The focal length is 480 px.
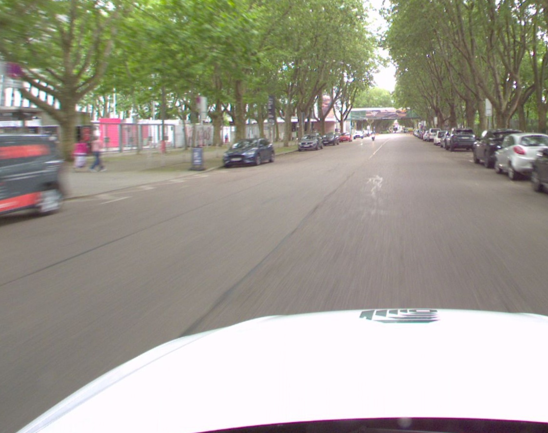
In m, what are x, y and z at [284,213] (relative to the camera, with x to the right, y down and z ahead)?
(0.25, -0.07, 9.50)

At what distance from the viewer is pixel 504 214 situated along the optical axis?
8.20 meters

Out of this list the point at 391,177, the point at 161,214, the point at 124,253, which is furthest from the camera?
the point at 391,177

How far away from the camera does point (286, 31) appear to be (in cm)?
3213

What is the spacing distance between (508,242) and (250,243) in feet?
11.8

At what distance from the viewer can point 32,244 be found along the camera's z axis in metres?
8.53

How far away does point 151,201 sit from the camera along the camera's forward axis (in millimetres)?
12916

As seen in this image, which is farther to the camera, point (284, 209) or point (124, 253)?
point (284, 209)

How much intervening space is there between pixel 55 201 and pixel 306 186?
5.87 meters

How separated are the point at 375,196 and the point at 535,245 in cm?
536

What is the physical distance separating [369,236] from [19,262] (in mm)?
4629

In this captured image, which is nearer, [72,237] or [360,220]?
[360,220]

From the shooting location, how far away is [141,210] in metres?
11.5

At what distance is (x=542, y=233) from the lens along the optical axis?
6573mm

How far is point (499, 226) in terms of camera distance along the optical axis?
7174 mm

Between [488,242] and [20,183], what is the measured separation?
9.15 metres

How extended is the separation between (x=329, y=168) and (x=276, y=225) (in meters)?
12.3

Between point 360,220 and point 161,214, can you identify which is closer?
point 360,220

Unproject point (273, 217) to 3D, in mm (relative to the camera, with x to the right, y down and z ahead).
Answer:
(49, 7, 9095)

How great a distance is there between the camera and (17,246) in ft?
28.2

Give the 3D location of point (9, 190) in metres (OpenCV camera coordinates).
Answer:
(-4.91, -0.62, 10.79)

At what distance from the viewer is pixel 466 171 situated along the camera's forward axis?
17113mm

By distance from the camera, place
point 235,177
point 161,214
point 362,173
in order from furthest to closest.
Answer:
point 235,177
point 362,173
point 161,214
